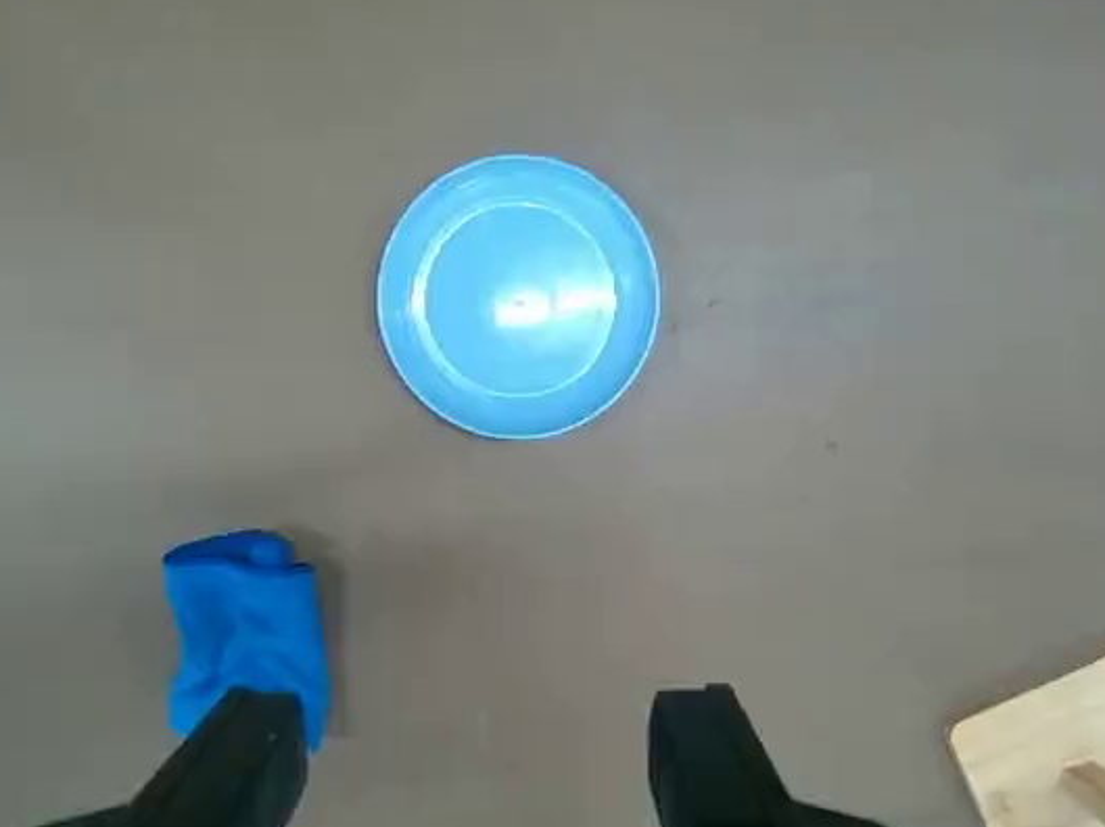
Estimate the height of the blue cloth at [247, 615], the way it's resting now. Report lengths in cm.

I'd say 3.7 cm.

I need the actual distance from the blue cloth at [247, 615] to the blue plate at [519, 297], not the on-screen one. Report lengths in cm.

My estimate is 30.0 cm.

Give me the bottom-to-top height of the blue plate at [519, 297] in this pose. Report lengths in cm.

Its top is 1.8 cm up.

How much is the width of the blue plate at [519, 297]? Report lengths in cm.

I'd put it at 19.9 cm.

